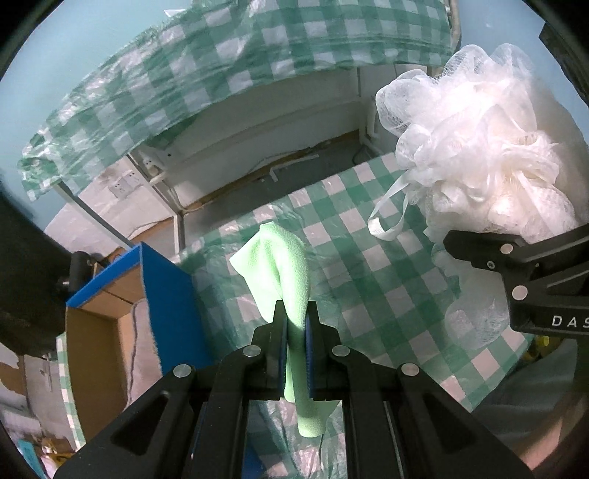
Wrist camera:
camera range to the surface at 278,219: 34.1 cm
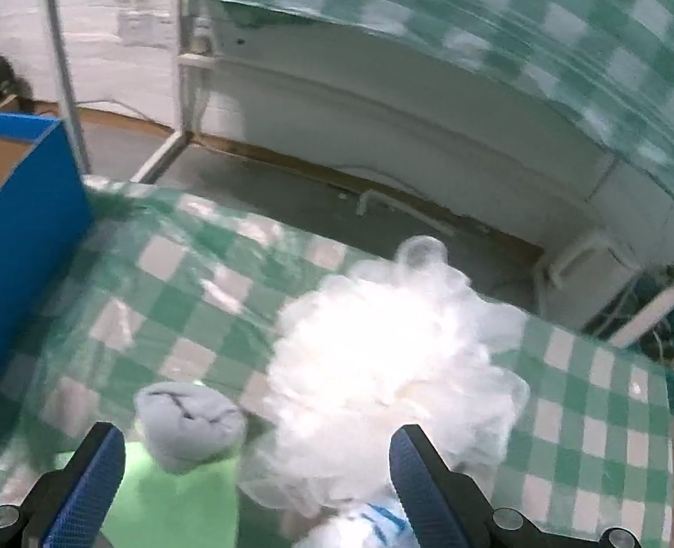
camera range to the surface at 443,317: 23.0 cm
